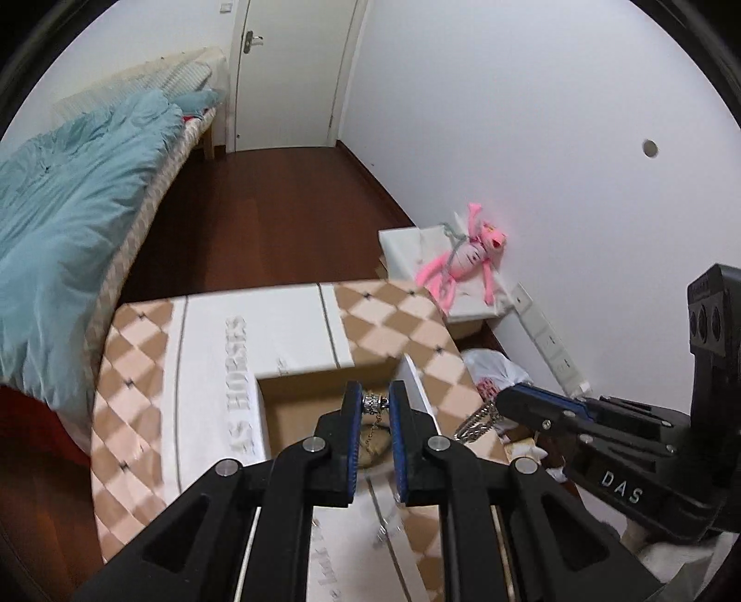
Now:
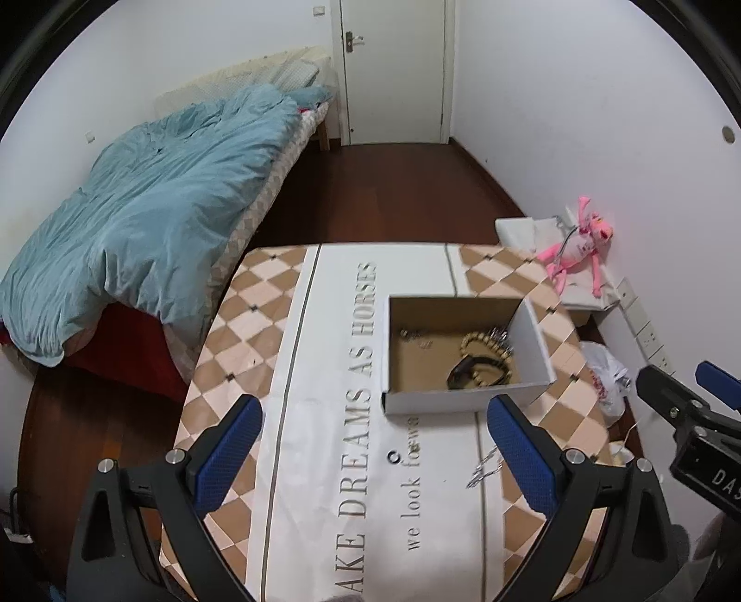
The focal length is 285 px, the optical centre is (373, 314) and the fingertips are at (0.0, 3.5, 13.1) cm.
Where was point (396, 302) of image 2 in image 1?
[264, 379]
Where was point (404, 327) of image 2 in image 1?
[278, 398]
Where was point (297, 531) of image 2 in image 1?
out of view
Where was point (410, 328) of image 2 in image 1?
[285, 398]
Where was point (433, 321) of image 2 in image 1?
[308, 388]
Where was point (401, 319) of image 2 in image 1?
[273, 392]
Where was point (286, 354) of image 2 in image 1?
[168, 437]
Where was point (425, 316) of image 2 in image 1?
[298, 386]
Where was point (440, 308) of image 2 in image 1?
[312, 378]
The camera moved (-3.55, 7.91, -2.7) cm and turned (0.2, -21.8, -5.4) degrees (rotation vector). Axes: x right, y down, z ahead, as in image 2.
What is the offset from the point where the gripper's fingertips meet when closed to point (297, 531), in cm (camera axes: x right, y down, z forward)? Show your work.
Same point in image 1: out of view, so can't triangulate
Depth ≈ 22.0 cm
Right of the camera ≈ -7.8 cm
Down from the camera ≈ 22.2 cm
Offset = (right, down, depth) - fingertips = (-7.8, 22.2, 22.0) - (0.0, 3.5, 13.1) = (-7.8, 18.7, 8.9) cm
Between the fingers? no
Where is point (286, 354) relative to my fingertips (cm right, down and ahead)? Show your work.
Same point in image 1: (168, 437)
Lens distortion: too large to triangulate
Depth ≈ 35.8 cm
Right of the camera ≈ -11.4 cm
Down from the camera ≈ 5.2 cm
Offset = (right, down, depth) - fingertips = (-11.4, 5.2, 35.8) - (0.0, 3.5, 13.1) = (-11.4, 1.7, 22.7) cm
Between the fingers? no
